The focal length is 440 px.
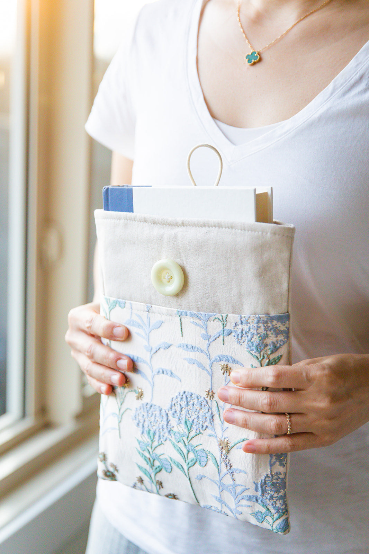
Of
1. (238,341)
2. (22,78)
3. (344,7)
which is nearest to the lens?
(238,341)

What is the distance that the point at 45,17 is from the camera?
103cm

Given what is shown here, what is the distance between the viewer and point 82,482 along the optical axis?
1.08 m

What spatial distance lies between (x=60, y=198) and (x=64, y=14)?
1.41 ft

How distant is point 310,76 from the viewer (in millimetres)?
575

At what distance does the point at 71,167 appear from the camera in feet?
3.57

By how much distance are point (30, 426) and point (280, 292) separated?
0.90m

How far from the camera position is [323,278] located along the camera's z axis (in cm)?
56

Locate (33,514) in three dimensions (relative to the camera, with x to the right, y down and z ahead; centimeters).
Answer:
(-32, 50, 93)

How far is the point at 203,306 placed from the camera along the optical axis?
497 millimetres

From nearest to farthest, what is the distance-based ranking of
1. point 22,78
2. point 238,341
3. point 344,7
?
point 238,341
point 344,7
point 22,78

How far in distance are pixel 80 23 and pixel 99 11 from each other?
0.40ft

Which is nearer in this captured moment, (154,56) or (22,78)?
(154,56)

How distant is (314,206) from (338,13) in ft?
0.90

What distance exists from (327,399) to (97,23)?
3.58 ft

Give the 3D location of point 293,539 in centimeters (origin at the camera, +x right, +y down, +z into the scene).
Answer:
(15, 36, 60)

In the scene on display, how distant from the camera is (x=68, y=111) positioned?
107 centimetres

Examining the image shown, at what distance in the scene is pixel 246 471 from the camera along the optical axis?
19.6 inches

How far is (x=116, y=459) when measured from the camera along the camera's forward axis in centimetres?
59

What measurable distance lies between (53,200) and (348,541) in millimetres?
939

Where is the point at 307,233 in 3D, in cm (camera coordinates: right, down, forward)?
(15, -5, 55)

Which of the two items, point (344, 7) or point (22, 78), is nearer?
point (344, 7)

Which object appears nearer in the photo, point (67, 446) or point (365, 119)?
point (365, 119)
